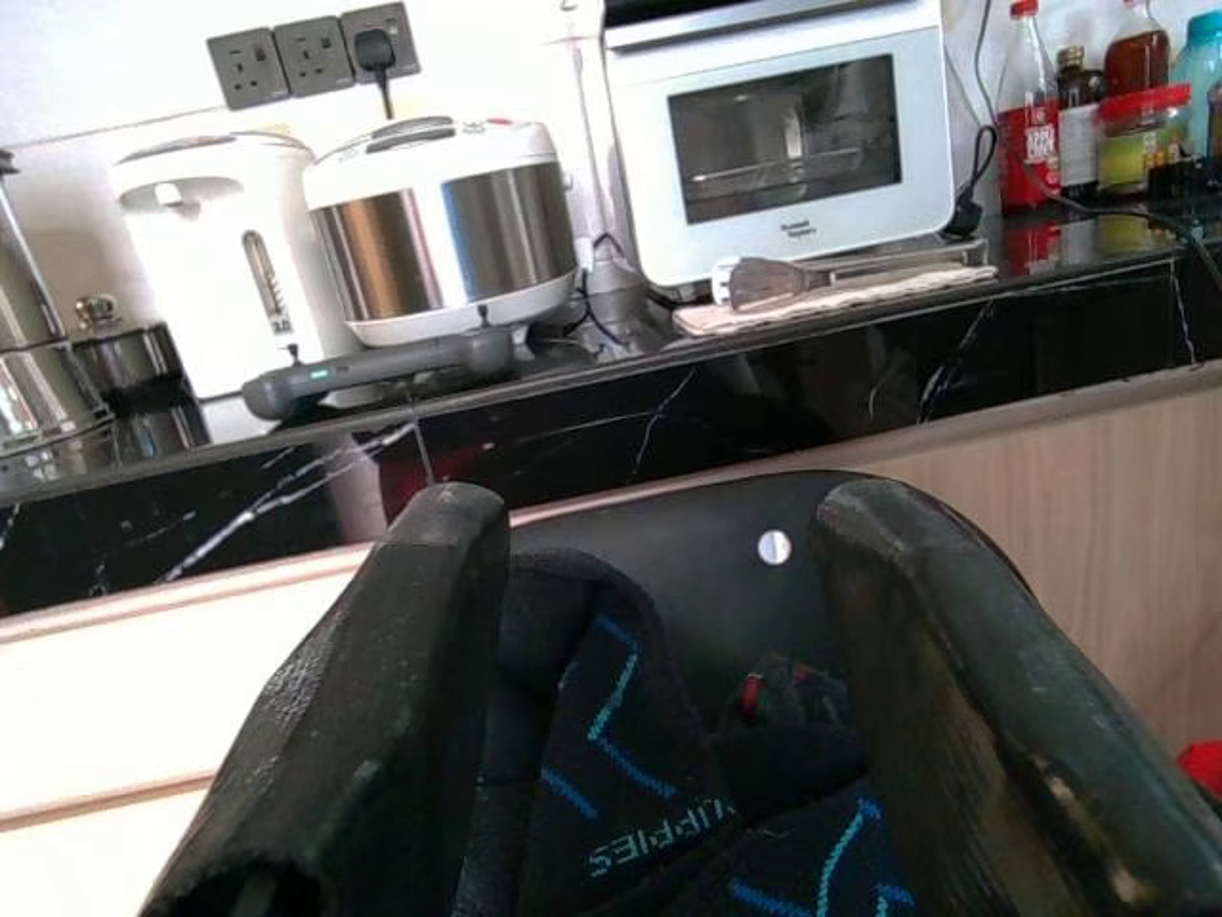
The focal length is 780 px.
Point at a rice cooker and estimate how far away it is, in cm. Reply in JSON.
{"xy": [443, 228], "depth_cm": 63.6}
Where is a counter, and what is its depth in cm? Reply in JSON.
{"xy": [631, 409], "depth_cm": 52.6}
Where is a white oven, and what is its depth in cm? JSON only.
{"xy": [783, 134], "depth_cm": 69.3}
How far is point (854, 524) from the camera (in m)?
0.090
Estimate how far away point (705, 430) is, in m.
0.532
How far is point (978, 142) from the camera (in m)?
0.962
